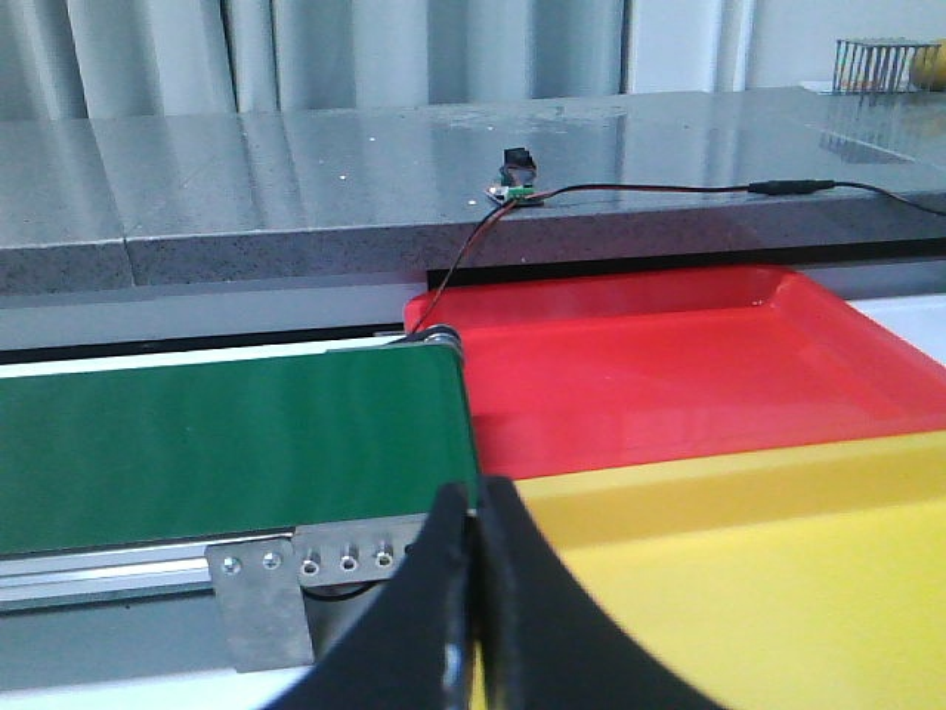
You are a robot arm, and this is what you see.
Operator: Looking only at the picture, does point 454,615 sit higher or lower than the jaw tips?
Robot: lower
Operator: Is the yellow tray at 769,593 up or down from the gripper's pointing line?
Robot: down
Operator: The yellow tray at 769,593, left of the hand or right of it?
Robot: right
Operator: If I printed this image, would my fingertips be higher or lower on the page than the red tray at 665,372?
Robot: lower
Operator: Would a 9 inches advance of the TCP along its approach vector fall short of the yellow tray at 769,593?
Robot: no
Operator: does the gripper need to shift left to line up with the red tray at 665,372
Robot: no
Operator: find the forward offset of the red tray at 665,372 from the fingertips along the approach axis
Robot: 0.386 meters
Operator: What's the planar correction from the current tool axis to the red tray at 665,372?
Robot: right: 0.136 meters, down: 0.136 meters
